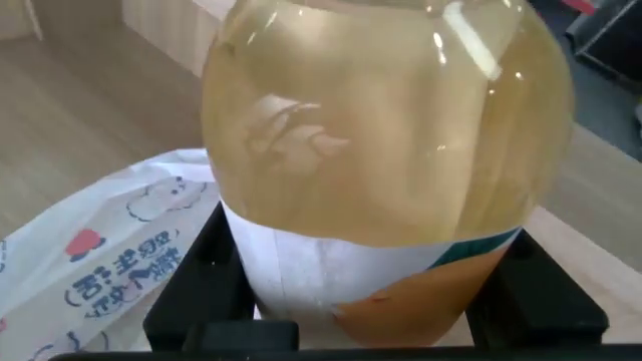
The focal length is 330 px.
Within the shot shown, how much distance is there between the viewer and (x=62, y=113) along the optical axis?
0.428 metres

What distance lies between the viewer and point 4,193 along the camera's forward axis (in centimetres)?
34.8

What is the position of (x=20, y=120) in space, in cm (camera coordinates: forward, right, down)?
(40.2, -37.2, -7.2)

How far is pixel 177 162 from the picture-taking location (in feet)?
1.062

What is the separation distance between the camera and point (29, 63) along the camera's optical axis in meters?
0.457

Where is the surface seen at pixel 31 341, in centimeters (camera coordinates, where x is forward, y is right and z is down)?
(25.6, -22.8, 12.9)

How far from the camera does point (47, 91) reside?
0.441 meters

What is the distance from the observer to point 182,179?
1.057ft

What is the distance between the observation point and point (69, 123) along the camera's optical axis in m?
0.424

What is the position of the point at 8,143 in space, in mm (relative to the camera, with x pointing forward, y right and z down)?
(380, -367, -41)

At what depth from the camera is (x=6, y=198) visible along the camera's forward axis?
0.345 meters

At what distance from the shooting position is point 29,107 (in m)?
0.417
